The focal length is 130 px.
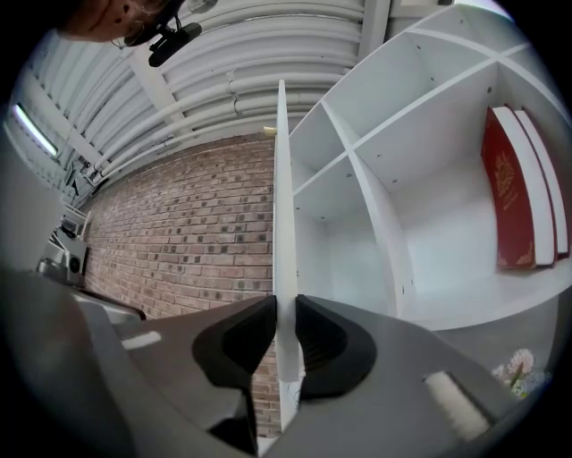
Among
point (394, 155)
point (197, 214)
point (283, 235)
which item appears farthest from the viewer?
point (197, 214)

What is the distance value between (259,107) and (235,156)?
43.1cm

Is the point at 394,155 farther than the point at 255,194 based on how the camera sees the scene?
No

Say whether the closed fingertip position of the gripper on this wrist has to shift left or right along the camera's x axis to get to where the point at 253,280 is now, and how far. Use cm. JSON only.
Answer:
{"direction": "left", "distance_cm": 14.7}

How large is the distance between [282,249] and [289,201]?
4.5 centimetres

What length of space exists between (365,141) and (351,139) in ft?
0.30

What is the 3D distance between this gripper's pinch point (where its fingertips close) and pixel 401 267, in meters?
0.23

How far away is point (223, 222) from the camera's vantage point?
28.78 inches

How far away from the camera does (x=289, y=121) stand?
997 millimetres

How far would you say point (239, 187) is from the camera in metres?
0.82

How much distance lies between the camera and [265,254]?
64.8 cm

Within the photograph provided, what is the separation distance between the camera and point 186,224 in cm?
74.3

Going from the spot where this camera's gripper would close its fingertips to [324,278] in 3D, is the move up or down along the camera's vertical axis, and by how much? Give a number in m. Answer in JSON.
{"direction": "down", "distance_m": 0.138}

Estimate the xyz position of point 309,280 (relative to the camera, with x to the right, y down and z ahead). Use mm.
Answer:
(78, 178, 421)

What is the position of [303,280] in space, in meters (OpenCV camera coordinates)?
(0.056, 0.171, 0.408)

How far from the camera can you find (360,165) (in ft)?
0.73

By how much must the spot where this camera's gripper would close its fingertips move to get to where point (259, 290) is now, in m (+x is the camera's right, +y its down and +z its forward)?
(-0.115, 0.244, 0.478)

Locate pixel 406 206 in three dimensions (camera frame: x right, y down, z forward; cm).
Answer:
(35.2, -5.9, 31.5)

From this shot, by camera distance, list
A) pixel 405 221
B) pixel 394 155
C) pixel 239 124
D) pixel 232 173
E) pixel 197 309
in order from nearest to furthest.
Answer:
pixel 394 155, pixel 405 221, pixel 197 309, pixel 232 173, pixel 239 124

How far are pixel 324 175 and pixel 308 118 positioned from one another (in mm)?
317

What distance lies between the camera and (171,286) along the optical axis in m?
0.60

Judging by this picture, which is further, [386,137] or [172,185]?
[172,185]

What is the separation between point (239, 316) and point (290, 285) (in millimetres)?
46

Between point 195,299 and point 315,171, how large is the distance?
36.51 inches

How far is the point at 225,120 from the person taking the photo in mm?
946

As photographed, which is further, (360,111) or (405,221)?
(360,111)

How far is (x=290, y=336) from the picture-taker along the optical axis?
0.10m
